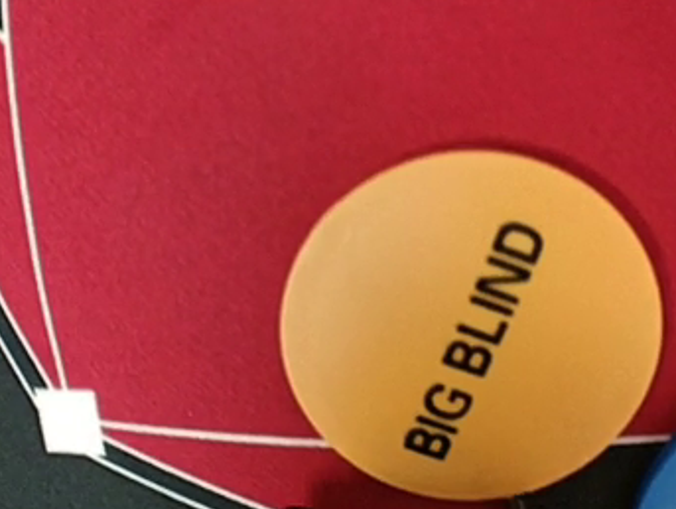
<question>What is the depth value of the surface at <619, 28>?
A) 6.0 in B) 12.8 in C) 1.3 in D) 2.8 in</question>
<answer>D</answer>
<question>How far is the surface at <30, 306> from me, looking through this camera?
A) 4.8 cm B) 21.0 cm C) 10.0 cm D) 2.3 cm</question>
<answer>C</answer>
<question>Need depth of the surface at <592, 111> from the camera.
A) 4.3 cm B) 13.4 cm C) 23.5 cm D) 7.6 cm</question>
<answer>D</answer>
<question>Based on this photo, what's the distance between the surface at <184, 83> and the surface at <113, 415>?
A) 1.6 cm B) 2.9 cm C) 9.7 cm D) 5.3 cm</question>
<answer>D</answer>
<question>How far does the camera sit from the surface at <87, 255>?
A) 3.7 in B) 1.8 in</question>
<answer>A</answer>
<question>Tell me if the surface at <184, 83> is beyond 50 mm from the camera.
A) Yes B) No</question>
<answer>A</answer>
